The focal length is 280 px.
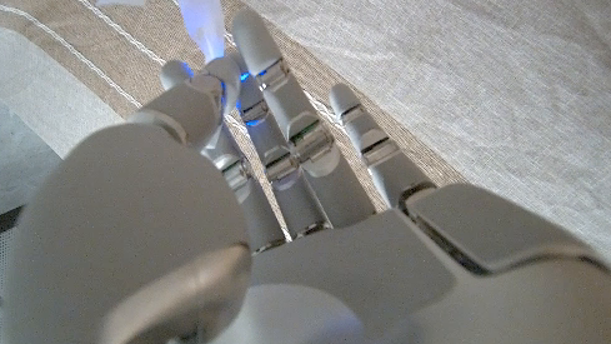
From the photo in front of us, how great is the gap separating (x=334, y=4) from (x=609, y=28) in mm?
294

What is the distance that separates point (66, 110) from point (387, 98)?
2.404ft

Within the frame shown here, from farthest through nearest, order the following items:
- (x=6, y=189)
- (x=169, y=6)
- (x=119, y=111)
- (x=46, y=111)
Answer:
(x=6, y=189) → (x=46, y=111) → (x=119, y=111) → (x=169, y=6)

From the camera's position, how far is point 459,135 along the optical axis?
0.387 m

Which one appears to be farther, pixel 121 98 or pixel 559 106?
pixel 121 98

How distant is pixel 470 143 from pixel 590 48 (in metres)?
0.140

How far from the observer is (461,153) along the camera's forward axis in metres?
0.392

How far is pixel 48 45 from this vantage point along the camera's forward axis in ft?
1.877

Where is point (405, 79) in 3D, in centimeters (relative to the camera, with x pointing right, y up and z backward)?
(13.2, 11.5, -38.5)

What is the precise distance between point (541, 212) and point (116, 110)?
75.2cm

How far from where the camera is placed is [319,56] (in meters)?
0.405

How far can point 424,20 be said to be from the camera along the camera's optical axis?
1.182 feet

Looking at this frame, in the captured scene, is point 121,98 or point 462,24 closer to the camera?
point 462,24

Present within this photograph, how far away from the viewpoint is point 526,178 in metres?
0.378

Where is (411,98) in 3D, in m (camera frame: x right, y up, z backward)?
(0.141, 0.093, -0.390)

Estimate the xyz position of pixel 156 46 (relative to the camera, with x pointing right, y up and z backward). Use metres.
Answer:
(-0.282, 0.217, -0.491)

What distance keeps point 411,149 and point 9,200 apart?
62.98 inches

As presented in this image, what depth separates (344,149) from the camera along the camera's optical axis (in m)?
0.424

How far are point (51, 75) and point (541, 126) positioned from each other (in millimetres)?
930

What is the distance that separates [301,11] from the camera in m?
0.394

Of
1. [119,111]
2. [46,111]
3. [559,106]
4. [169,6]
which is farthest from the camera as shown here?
[46,111]

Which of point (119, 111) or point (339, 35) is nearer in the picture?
point (339, 35)

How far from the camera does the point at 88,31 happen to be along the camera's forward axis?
1.727 feet
